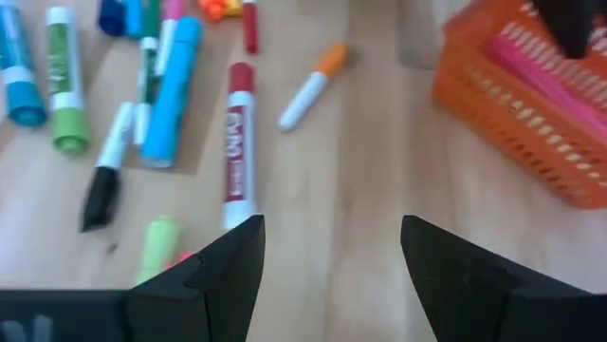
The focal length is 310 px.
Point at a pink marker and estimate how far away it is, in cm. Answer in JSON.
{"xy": [175, 14], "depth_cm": 23.5}
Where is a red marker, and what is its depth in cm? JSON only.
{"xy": [239, 205], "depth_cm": 16.8}
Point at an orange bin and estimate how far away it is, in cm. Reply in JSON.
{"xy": [557, 147], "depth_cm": 17.5}
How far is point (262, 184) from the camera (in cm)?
19.1
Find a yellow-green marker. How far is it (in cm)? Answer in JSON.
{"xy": [70, 129], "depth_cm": 18.2}
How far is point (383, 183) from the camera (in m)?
0.20
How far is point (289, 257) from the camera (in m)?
0.17
